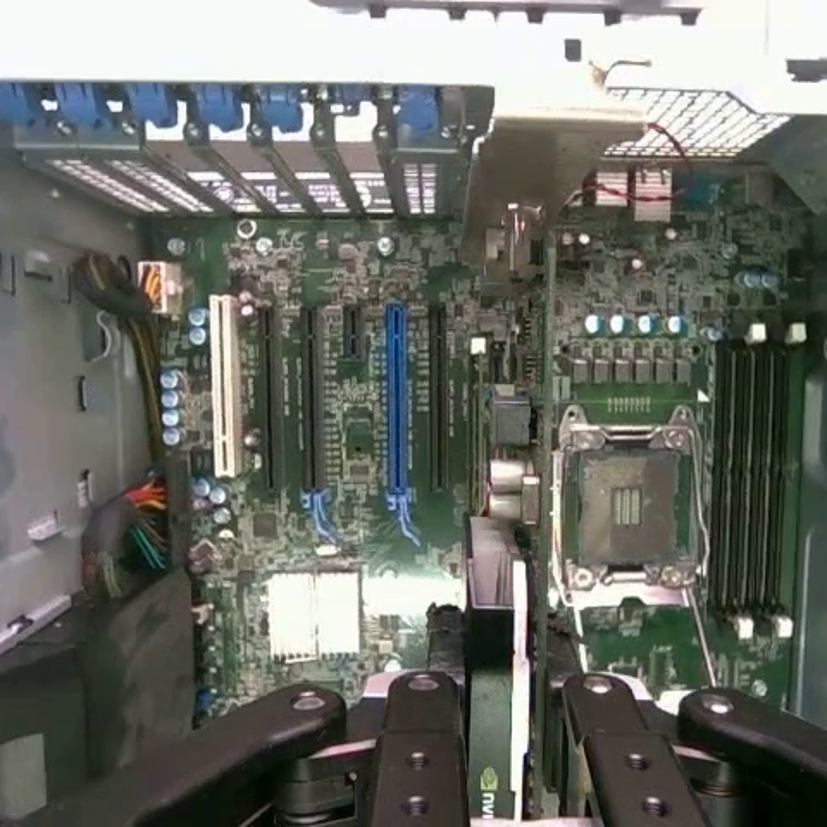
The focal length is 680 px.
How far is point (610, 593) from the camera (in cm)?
34.1
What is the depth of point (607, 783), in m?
0.078
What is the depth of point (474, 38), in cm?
17.9
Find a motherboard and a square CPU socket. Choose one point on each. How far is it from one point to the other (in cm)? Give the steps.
Motherboard: pixel (360, 400), depth ~ 33.5 cm
Square CPU socket: pixel (626, 486), depth ~ 34.3 cm
Difference across the image ~ 14.0 cm
Depth difference = 34.3 - 33.5 = 0.8 cm
Distance = sqrt(difference across the image**2 + depth difference**2) = sqrt(14.0**2 + 0.8**2) = 14.0 cm
